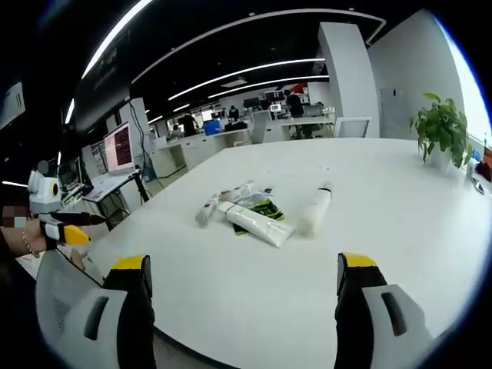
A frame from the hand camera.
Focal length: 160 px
Question: For my lab report, what is the width of the white tube at (264, 227)?
Answer: 1.7 inches.

Question: Measure the straight-line distance from the white bottle at (310, 219) to the white tube at (264, 227).
Answer: 3.7 inches.

Question: Estimate depth: the white tube at (264, 227).
Answer: 12.6 inches.

Question: depth from camera for the white bottle at (310, 219)
Answer: 11.2 inches.

